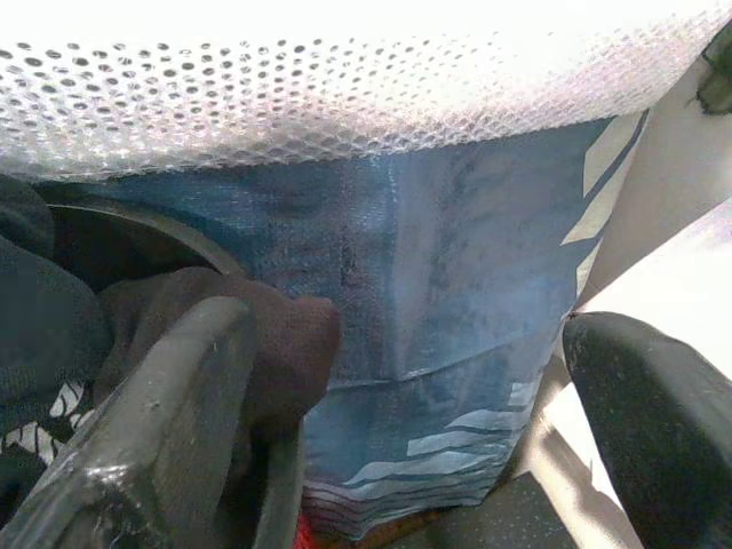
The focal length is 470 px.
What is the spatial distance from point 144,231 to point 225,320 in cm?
16.1

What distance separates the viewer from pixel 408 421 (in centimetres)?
42.4

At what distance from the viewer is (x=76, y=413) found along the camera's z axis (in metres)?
0.14

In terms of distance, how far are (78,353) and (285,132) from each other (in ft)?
0.41

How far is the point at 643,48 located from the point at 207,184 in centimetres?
24.4

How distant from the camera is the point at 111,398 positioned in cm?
6.4

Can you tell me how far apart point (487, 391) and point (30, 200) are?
39.4 centimetres

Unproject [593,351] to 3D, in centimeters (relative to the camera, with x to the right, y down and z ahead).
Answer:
(4.3, 1.5, 8.9)

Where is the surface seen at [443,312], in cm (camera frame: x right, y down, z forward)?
(5.6, 3.0, 35.8)

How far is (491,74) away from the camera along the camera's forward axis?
0.721 ft

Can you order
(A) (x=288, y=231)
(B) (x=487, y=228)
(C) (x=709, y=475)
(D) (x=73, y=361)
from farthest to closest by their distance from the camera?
(B) (x=487, y=228) → (A) (x=288, y=231) → (D) (x=73, y=361) → (C) (x=709, y=475)

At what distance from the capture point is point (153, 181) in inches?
8.95

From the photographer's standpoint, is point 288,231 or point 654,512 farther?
point 288,231

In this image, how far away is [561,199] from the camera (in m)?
0.35

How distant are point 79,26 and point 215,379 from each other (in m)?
0.15

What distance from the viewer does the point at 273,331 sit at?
0.14 metres

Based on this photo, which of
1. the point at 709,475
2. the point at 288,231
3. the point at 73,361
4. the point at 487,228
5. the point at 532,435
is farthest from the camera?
the point at 532,435

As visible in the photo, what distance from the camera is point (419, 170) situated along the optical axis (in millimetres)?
269

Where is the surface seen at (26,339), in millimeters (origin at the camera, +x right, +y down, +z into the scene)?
(-102, 19, 137)

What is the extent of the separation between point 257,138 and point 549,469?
69.6 centimetres

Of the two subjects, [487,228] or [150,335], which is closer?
[150,335]

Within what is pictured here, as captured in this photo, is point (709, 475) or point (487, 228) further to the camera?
point (487, 228)

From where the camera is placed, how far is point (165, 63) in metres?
0.17
